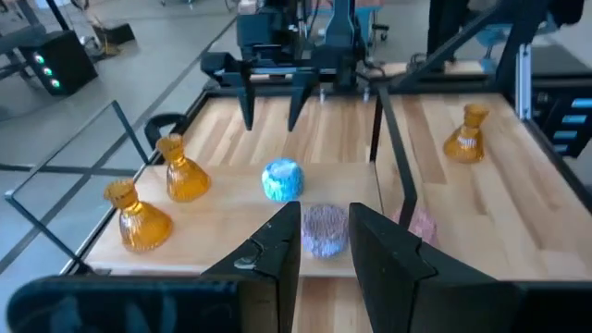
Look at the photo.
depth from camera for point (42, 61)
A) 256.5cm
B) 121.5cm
A
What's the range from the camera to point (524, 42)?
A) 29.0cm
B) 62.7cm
B
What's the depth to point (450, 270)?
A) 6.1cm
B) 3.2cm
A
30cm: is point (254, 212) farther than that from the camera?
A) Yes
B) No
A
